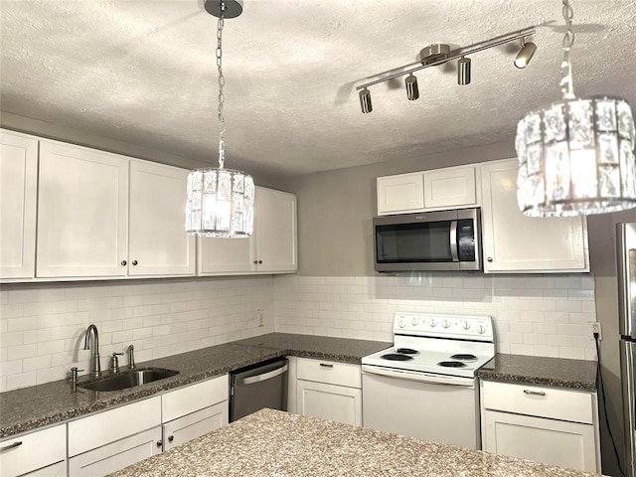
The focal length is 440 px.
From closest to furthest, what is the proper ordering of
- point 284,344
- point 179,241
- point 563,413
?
1. point 563,413
2. point 179,241
3. point 284,344

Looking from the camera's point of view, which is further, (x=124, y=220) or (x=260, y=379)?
(x=260, y=379)

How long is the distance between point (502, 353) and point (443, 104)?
5.94 ft

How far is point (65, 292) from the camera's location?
2.59 meters

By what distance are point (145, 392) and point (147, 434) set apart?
0.24 metres

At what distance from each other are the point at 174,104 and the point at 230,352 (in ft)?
6.18

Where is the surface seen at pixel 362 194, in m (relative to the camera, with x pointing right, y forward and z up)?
(0.38, 3.77, 0.38)

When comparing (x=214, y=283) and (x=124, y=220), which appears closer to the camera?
(x=124, y=220)

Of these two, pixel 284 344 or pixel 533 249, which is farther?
pixel 284 344

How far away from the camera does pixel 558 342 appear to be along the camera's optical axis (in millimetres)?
2900

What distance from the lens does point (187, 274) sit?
302 cm

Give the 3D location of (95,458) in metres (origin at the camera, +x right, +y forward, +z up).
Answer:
(-1.07, 2.12, -1.07)

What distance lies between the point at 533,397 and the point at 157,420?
6.84 ft

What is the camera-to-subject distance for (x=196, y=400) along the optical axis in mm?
2652

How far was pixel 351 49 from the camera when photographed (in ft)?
5.62

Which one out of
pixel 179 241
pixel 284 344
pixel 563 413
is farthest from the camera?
pixel 284 344

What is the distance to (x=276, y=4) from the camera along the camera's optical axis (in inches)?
55.5

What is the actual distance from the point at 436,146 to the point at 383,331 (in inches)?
60.3

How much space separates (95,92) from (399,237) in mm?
2117

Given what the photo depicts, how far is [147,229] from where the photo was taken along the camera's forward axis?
2.75 metres

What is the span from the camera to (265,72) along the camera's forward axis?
1.90m

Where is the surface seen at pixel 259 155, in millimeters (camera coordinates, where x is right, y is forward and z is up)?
(-443, 3346, 632)

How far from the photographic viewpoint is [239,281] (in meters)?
3.89
